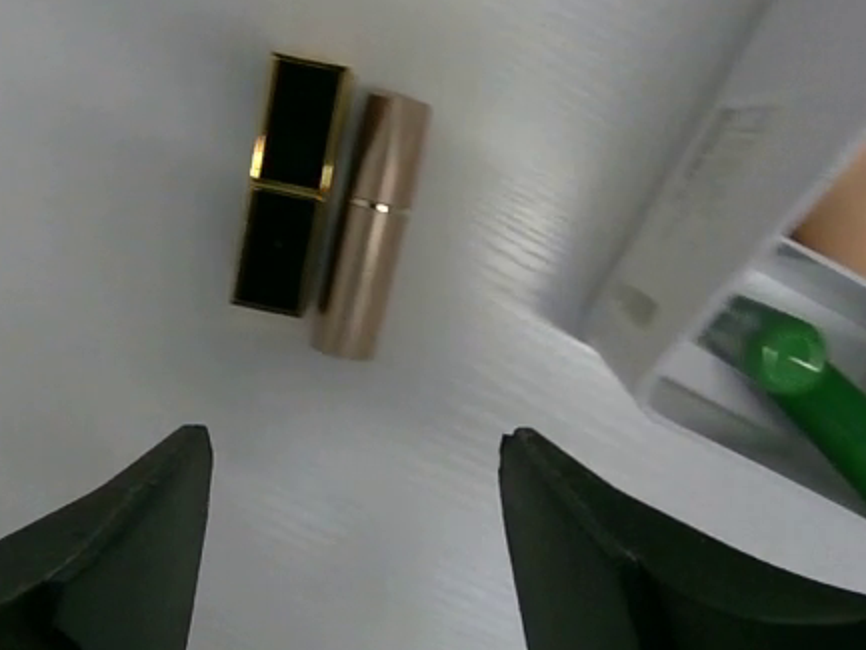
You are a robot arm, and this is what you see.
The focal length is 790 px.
longest side of the rose-gold tube at pixel 397,121 ... 79mm.
the rose-gold tube at pixel 397,121 real width ... 19mm.
closer to camera (the green tube at pixel 769,345 vs the rose-gold tube at pixel 397,121) ... The green tube.
